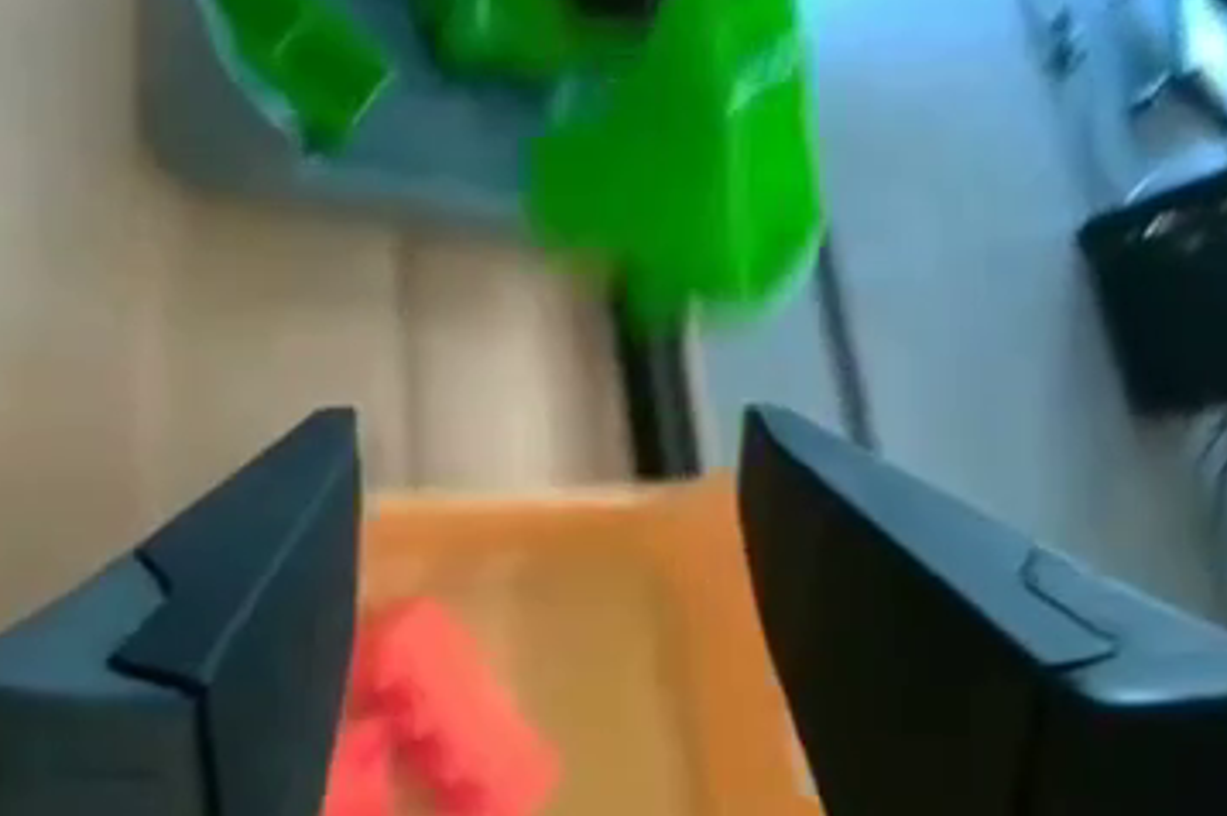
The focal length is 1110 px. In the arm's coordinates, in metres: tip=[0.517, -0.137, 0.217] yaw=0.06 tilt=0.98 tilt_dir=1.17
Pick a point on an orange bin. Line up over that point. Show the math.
Orange bin: pixel (539, 570)
Where the gripper would land: (7, 678)
Offset right in the image ≈ 0.160 m
Offset up in the image ≈ 0.044 m
Image right, in the arm's axes = (cos(yaw), sin(yaw)) = (cos(0.06), sin(0.06)) = (0.998, 0.060)
Image up, in the arm's axes = (-sin(yaw), cos(yaw)) = (-0.060, 0.998)
Move = offset right * image right + offset up * image up = 0.160 * (0.998, 0.060) + 0.044 * (-0.060, 0.998) = (0.157, 0.054) m
New position = tip + move = (0.517, -0.137) + (0.157, 0.054) = (0.674, -0.083) m
Length of the move = sqrt(0.157^2 + 0.054^2) = 0.166 m
Lined up before the move (within 0.02 m)? 0.166 >= 0.02, so no
